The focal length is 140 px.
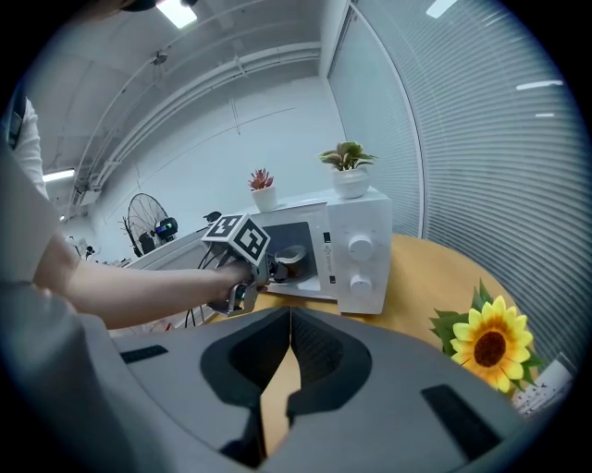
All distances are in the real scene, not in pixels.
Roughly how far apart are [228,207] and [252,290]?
2148 mm

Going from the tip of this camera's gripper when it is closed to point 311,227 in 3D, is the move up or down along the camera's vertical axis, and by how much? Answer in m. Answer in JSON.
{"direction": "up", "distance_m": 0.071}

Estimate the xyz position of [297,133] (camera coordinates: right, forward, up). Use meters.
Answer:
(0.043, 1.692, 1.457)

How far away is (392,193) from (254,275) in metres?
1.225

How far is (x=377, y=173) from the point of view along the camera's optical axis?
3.654 ft

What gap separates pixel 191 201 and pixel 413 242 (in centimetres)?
278.8

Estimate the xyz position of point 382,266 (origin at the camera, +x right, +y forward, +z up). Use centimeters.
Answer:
(14.4, 20.5, -4.8)

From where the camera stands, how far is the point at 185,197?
6.596 feet

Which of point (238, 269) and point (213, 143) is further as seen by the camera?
point (213, 143)

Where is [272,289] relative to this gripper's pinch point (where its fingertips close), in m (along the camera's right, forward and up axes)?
(-0.058, 0.290, -0.102)

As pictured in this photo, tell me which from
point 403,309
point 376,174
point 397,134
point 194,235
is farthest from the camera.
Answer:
point 376,174

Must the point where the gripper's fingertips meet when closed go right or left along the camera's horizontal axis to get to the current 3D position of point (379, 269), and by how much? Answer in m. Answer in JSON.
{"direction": "right", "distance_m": 0.149}

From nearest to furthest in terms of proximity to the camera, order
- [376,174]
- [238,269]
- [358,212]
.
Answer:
[358,212]
[238,269]
[376,174]

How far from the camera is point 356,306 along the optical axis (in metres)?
0.261

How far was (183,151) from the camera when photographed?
1755 mm

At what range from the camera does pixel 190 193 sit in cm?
199.3

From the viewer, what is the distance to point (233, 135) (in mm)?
1718

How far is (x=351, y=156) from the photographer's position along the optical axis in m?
0.174

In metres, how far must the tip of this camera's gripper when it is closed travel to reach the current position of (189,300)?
0.154

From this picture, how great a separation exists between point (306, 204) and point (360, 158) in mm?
116

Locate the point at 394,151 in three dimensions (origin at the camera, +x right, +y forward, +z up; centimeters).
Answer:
(72.4, 78.9, 61.8)

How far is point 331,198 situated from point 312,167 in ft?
6.032

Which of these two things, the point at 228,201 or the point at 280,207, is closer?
the point at 280,207

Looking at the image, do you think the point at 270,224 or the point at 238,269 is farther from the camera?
the point at 270,224

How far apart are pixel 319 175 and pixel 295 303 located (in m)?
1.864

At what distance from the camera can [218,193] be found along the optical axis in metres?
1.995

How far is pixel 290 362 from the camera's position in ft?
0.707
